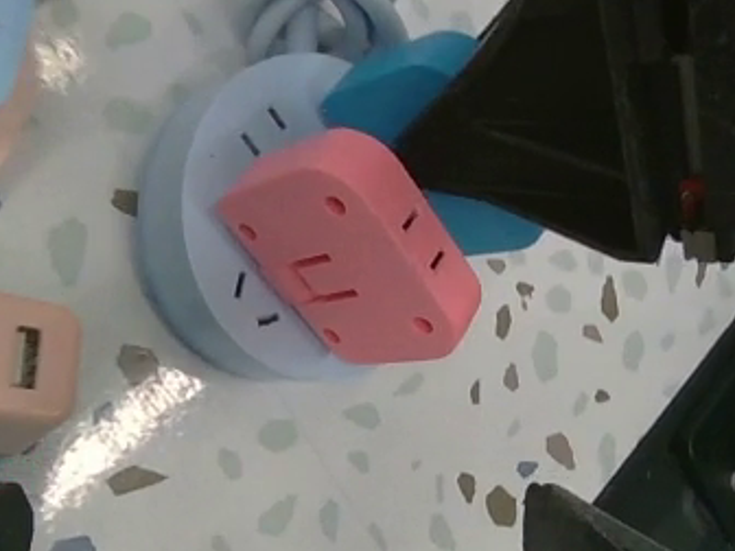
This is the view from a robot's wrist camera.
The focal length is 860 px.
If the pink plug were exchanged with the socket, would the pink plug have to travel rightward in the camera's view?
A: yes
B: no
B
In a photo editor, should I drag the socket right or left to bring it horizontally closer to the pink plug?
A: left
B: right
B
